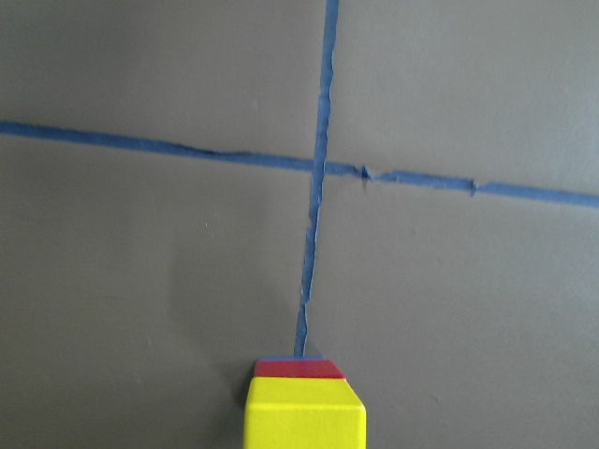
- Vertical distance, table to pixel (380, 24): 0.0 centimetres
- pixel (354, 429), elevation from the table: 11.2 centimetres
